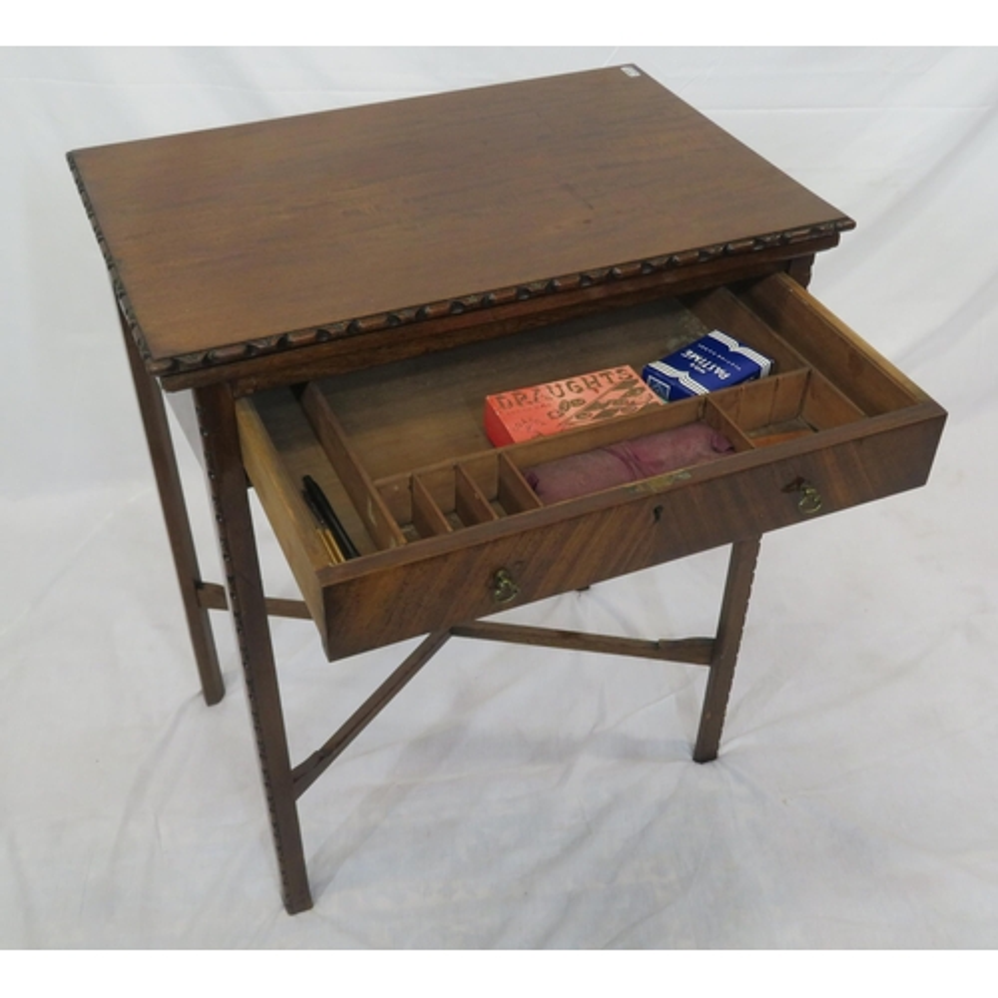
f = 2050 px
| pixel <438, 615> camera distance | 149.5 cm |
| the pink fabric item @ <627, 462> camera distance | 161.6 cm |
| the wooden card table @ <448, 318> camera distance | 158.6 cm |
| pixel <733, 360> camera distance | 169.0 cm |
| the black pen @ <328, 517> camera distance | 157.2 cm |
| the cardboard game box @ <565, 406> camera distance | 166.3 cm |
